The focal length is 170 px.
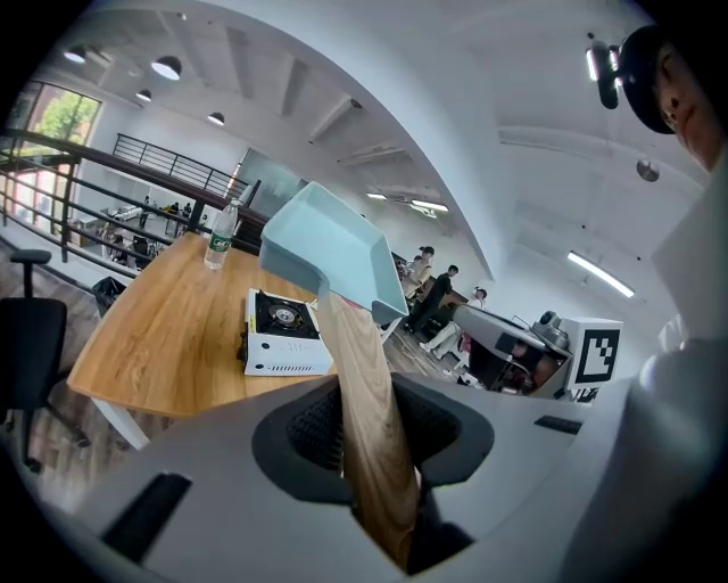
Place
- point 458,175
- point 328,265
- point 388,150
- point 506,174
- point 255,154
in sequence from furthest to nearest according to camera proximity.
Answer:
point 255,154, point 388,150, point 506,174, point 458,175, point 328,265

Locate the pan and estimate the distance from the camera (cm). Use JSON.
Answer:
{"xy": [331, 246], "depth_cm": 22.9}

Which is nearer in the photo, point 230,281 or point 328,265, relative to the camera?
point 328,265

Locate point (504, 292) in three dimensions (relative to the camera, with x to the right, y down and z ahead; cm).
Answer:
(319.3, 5.2, 329.4)

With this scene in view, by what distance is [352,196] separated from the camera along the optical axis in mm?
6248

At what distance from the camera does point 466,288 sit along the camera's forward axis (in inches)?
155.94

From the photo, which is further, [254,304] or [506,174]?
[506,174]

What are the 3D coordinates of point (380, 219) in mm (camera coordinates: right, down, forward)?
(621, -2760, 6410)

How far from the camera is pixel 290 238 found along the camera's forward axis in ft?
0.586

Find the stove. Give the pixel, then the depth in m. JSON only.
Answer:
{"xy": [280, 334], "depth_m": 0.477}

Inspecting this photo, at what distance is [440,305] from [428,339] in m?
0.955

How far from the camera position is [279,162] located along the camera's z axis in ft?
14.607

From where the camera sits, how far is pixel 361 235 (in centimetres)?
28.8

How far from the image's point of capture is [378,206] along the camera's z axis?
6499 millimetres

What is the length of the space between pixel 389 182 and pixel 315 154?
2714 millimetres

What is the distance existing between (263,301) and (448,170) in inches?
76.27

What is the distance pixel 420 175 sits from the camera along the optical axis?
3807 mm

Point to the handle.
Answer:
[367, 409]

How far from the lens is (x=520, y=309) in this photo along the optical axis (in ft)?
9.721

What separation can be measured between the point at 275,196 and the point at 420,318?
19.394 ft
